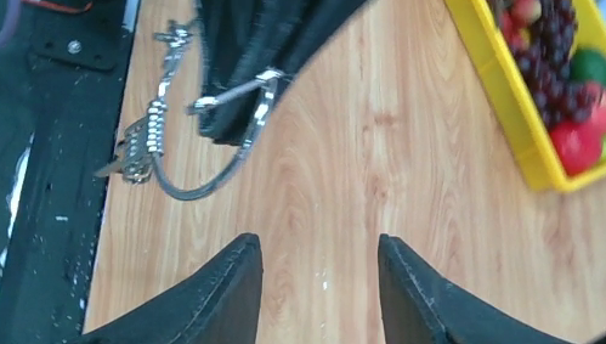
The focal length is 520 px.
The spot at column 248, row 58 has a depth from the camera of 18 centimetres.
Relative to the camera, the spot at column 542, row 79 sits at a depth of 65 centimetres.
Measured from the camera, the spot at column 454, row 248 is 59 centimetres away.
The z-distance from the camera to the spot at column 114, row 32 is 50 centimetres.
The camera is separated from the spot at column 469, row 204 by 62 centimetres.
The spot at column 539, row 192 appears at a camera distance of 68 centimetres.
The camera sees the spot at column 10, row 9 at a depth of 46 centimetres.
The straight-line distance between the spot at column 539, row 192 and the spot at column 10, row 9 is 63 centimetres.
